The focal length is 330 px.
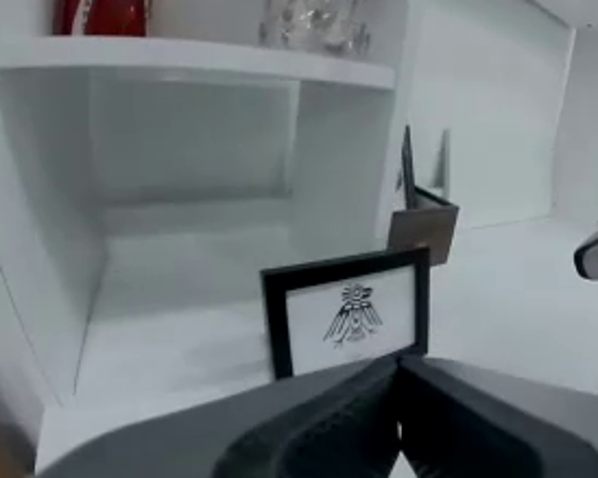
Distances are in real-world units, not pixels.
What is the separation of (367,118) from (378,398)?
22.5cm

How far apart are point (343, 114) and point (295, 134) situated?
14.2 centimetres

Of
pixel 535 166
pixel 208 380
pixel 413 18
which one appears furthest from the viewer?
pixel 535 166

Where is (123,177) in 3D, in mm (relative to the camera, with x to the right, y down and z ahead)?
(-226, -72, 415)

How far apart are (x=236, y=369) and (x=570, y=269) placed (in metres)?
0.546

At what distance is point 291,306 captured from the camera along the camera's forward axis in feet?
0.827

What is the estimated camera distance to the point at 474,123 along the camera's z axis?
0.555 m

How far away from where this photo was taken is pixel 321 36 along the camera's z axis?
0.204m

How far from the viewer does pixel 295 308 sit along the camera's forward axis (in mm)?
254

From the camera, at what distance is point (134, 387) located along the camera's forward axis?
271mm

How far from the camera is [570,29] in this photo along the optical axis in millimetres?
527

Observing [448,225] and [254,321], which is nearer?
[254,321]

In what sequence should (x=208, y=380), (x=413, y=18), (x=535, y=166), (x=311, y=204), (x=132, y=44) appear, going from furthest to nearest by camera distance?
(x=535, y=166) → (x=311, y=204) → (x=208, y=380) → (x=413, y=18) → (x=132, y=44)

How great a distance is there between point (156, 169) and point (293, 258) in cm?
21.5

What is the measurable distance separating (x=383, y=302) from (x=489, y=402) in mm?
214

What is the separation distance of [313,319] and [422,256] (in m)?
0.114

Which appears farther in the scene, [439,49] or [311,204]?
[439,49]

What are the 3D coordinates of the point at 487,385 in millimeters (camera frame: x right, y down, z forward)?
(50, 43, 80)

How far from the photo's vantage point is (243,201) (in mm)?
472

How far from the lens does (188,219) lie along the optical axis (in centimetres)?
45.9

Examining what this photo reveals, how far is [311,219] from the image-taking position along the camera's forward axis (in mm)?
410

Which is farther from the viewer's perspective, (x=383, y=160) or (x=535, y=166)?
(x=535, y=166)

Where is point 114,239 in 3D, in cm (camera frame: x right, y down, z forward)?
(-24.3, 0.4, 43.3)
